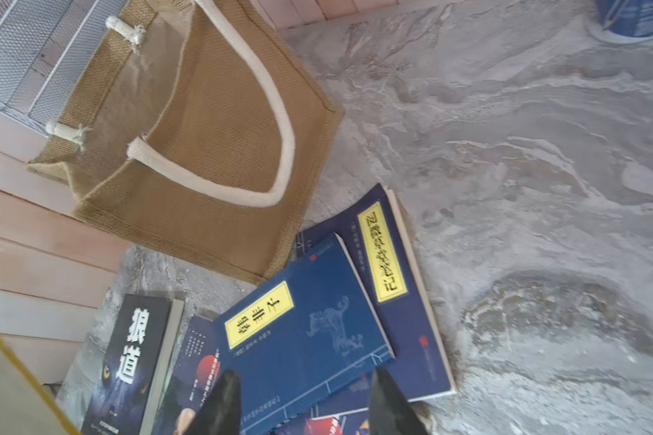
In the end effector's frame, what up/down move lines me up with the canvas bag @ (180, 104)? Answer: Move 3.1 centimeters up.
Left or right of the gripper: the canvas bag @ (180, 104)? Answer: Looks like left.
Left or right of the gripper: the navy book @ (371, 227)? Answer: Looks like right.
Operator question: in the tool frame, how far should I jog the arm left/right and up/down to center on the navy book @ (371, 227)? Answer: Move 6.5 centimeters right and 9.9 centimeters down.
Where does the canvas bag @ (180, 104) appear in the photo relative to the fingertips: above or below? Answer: In the photo, the canvas bag @ (180, 104) is above the fingertips.
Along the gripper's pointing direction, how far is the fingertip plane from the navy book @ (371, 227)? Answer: 24.6 centimeters in the pointing direction.
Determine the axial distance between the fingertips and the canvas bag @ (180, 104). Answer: 20.3 centimeters from the fingertips.
